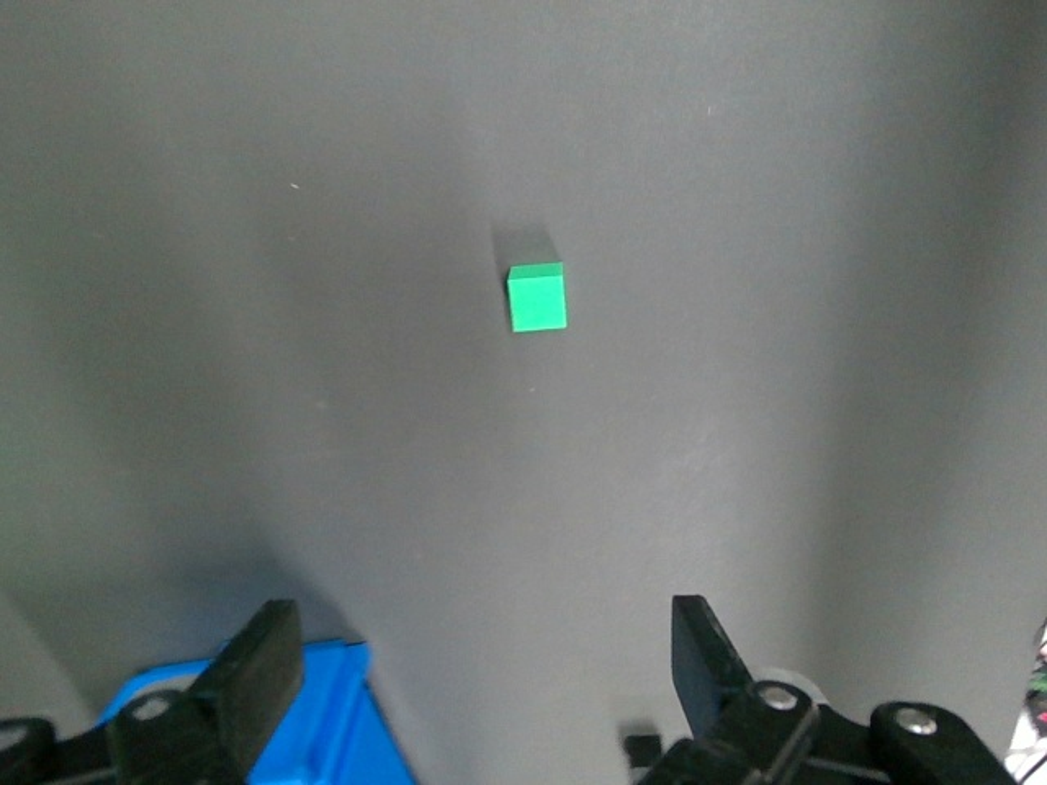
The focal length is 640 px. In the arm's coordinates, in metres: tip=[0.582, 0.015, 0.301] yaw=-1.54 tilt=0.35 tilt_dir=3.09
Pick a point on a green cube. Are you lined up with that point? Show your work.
Green cube: pixel (535, 285)
Where the gripper would land: (523, 317)
Gap right in the picture ≈ 0.008 m
Gap up in the picture ≈ 0.022 m
Picture right, in the arm's axes = (cos(yaw), sin(yaw)) = (cos(-1.54), sin(-1.54)) = (0.031, -1.000)
Picture up, in the arm's axes = (-sin(yaw), cos(yaw)) = (1.000, 0.031)
Move = gap right × picture right + gap up × picture up = 0.008 × (0.031, -1.000) + 0.022 × (1.000, 0.031) = (0.022, -0.007) m
Target = tip + move = (0.582, 0.015) + (0.022, -0.007) = (0.604, 0.008) m
Distance to move = √(0.022² + (-0.007)²) = 0.023 m
Lined up (within 0.02 m)? 0.023 ≥ 0.02, so no
